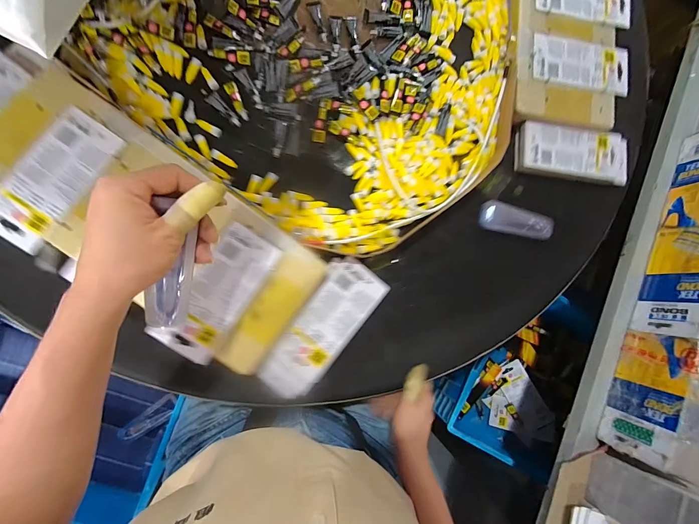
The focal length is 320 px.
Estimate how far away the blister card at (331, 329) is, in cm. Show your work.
Endpoints: (367, 268), (272, 391)
Real size ≈ 20.0 cm
Size in the image = √((367 − 272)² + (391 − 268)²) = 155 px
Distance = focal length × real size ÷ size in the image = 320 × 20.0 ÷ 155 = 41.3 cm
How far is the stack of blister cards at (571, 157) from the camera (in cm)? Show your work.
Endpoints: (514, 145), (627, 161)
Real size ≈ 17.6 cm
Size in the image = √((627 − 514)² + (161 − 145)²) = 114 px
Distance = focal length × real size ÷ size in the image = 320 × 17.6 ÷ 114 = 49.4 cm
